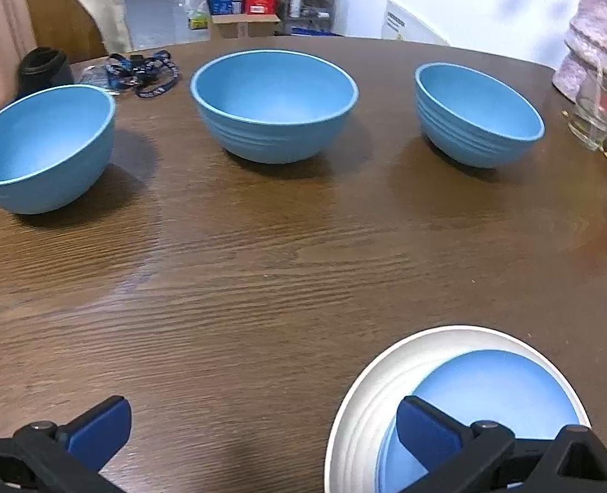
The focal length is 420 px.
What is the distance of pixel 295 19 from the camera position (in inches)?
76.07

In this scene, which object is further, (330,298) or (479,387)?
(330,298)

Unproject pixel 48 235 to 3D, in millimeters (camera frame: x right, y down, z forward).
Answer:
(-222, -15, 317)

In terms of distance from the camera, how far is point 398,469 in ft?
0.658

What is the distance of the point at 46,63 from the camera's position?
0.443 metres

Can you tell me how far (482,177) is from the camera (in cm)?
42.9

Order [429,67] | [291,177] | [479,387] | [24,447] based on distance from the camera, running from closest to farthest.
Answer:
[24,447]
[479,387]
[291,177]
[429,67]

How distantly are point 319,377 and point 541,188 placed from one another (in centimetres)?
36.2

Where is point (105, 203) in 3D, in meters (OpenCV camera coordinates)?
(-0.178, -0.042, 0.346)

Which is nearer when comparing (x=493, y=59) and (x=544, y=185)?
(x=544, y=185)

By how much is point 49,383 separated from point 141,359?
0.070 metres

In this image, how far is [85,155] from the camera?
290mm

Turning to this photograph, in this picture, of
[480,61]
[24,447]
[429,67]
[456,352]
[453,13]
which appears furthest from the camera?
[453,13]

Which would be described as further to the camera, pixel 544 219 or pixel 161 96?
pixel 161 96

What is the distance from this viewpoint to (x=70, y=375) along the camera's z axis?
0.242m

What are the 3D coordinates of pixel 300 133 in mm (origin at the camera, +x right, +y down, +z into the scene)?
(-1, -92, 329)

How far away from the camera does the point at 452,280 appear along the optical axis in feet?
1.082

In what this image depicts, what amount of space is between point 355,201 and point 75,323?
25.7cm

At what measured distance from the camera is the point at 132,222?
0.334 meters

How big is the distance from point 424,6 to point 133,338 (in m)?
1.419

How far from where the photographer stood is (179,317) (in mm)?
281

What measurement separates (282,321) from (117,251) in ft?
0.477

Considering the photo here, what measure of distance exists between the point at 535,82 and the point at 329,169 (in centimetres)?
56.3
